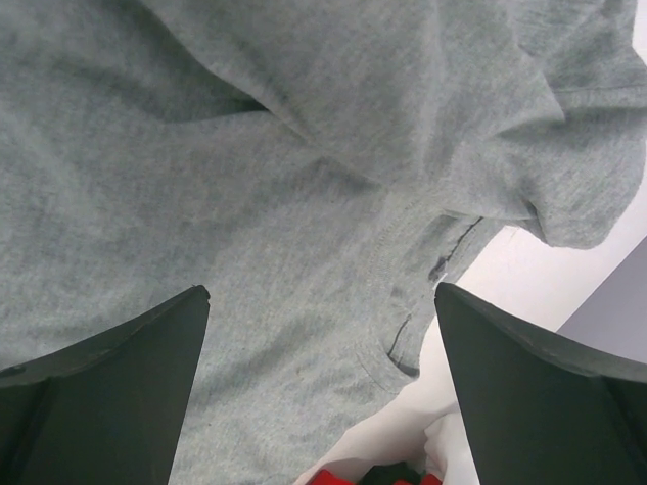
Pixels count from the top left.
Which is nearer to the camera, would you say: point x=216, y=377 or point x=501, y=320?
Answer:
Point x=501, y=320.
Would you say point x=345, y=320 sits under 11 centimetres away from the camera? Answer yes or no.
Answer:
No.
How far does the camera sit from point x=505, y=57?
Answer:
15.0 centimetres.
